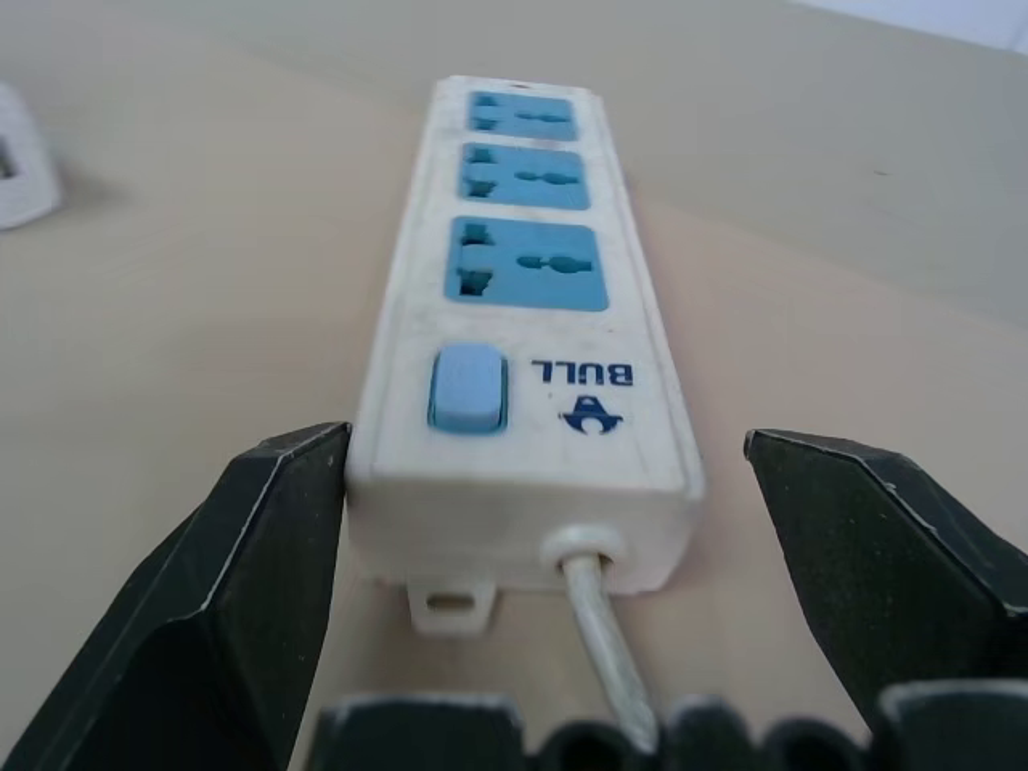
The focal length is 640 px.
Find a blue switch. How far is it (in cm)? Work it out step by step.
Pixel: (468, 391)
Endpoints: (429, 388), (506, 388)
Size in the image = 506 - 429 = 77 px
True size ~ 1.2 cm
Depth = focal length * true size / size in the image = 640 * 1.2 / 77 = 10.0 cm
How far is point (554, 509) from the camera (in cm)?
10.0
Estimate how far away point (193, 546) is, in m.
0.063
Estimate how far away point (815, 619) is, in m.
0.085
